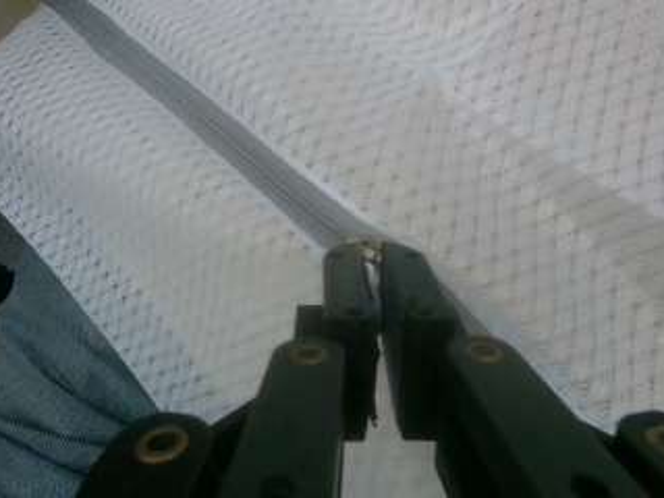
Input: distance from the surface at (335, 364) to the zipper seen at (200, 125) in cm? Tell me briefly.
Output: About 15 cm apart.
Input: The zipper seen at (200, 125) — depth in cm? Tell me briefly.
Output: Estimated at 19 cm.
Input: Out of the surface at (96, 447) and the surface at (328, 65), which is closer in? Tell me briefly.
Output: Looks like the surface at (328, 65).
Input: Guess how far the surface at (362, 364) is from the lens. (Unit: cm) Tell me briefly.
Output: 8 cm from the camera.
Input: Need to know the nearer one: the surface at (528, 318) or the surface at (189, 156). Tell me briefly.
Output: The surface at (528, 318), I think.
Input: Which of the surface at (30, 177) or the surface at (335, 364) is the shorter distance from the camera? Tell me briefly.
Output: The surface at (335, 364).
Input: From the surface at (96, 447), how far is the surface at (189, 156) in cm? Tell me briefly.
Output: 16 cm or so.
